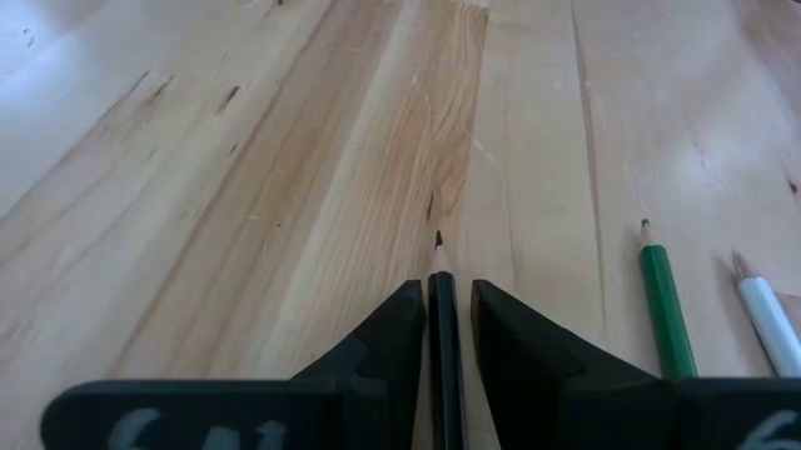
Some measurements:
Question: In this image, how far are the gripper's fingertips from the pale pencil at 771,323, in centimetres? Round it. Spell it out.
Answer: Seven centimetres

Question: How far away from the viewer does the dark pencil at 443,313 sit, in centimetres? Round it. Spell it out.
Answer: Nine centimetres

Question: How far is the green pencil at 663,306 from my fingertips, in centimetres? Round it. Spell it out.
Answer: Five centimetres

